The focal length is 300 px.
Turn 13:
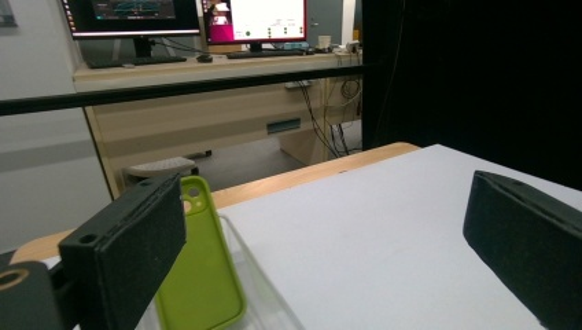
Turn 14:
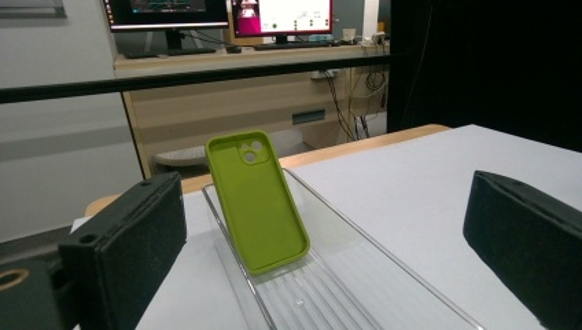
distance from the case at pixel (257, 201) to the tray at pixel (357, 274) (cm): 12.5
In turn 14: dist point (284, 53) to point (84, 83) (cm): 88.3
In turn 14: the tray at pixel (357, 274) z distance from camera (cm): 26.4
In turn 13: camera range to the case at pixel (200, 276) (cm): 28.7
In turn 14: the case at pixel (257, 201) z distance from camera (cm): 32.1
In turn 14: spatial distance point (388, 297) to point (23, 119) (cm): 144.5
